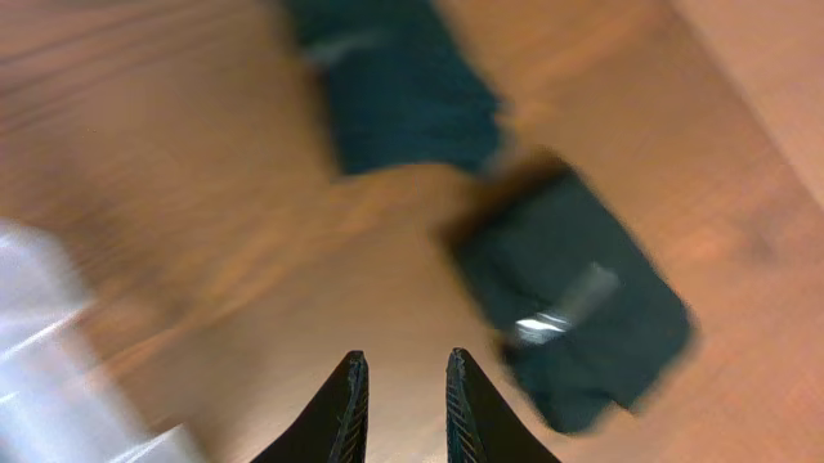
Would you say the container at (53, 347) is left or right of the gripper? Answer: left
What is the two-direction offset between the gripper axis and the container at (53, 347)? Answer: left: 24.0 cm, then down: 11.7 cm
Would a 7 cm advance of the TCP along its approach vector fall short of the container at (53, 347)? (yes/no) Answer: yes
